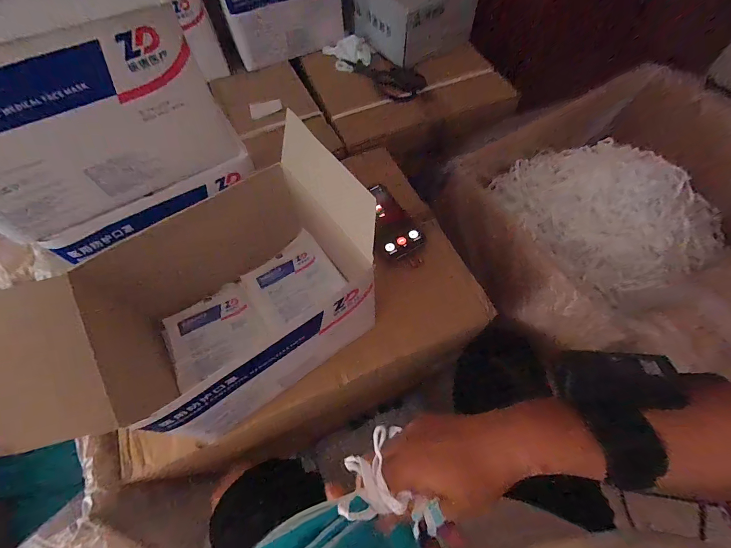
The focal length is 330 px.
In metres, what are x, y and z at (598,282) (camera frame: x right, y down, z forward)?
(0.450, 0.016, 0.644)

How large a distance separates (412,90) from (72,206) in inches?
25.92

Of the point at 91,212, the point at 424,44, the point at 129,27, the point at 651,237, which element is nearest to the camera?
the point at 129,27

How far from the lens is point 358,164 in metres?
0.655

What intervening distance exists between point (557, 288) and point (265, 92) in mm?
726

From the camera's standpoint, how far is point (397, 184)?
2.043ft

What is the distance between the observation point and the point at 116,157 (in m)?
0.347

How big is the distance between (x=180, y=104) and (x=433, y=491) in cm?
41.4

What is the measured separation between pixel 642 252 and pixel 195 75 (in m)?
0.767

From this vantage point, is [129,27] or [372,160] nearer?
[129,27]

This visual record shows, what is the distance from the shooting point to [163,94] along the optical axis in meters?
0.324

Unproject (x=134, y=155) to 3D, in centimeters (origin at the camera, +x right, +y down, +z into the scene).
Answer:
(-24.8, -12.7, 35.7)

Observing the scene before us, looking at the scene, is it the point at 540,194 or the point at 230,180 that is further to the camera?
the point at 540,194

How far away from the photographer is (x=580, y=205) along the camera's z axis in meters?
0.650

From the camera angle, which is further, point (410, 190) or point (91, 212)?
point (410, 190)

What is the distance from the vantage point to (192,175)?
41.3cm

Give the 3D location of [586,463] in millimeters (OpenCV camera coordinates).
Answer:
(150, 129, 226)

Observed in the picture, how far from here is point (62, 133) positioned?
0.299m

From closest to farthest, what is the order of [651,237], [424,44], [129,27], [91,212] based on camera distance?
[129,27]
[91,212]
[651,237]
[424,44]

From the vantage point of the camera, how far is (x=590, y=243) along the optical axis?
0.631 meters

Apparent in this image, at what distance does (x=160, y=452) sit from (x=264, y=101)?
0.707 m

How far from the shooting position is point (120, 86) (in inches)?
11.75

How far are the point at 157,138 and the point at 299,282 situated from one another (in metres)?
0.249
